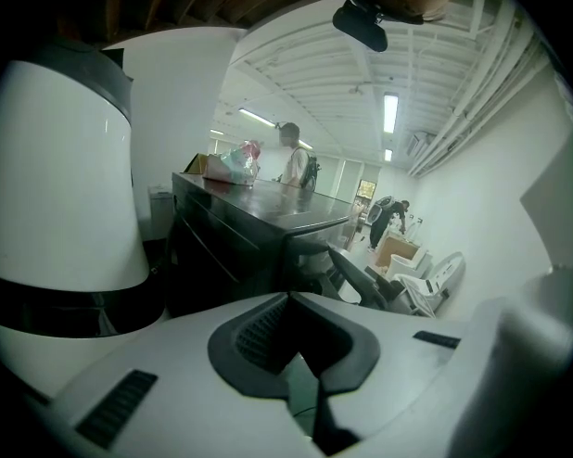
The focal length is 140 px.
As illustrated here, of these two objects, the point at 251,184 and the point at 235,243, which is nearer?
the point at 235,243

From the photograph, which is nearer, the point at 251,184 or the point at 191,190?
the point at 191,190

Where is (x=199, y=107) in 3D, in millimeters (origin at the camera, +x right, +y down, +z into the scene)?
(-841, -1170, 955)

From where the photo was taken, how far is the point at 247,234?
155mm

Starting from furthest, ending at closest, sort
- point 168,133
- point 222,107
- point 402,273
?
1. point 222,107
2. point 402,273
3. point 168,133

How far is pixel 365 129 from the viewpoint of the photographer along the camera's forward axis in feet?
9.434

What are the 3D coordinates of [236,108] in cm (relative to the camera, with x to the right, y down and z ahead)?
(-134.0, -323.9, 292.4)

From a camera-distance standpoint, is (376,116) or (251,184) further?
(376,116)

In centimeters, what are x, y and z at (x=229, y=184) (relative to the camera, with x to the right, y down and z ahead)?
(-15.6, -12.0, 35.9)

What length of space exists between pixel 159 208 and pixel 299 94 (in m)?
3.150

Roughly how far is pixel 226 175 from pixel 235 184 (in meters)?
0.036

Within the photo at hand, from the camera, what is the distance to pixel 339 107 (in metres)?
2.277

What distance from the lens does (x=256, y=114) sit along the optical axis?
9.808 feet

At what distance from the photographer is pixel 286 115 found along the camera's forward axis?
323.9 centimetres

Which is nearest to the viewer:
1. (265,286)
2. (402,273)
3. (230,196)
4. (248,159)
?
(265,286)

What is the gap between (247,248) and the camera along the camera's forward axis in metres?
0.157

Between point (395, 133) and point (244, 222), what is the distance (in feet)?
13.519

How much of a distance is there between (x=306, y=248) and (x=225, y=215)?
0.367 ft

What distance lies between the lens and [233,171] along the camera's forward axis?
358 mm

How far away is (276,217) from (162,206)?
3.365ft

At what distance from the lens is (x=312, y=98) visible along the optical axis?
2228 millimetres

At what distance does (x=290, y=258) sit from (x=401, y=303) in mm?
161

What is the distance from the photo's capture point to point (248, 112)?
283.6 cm
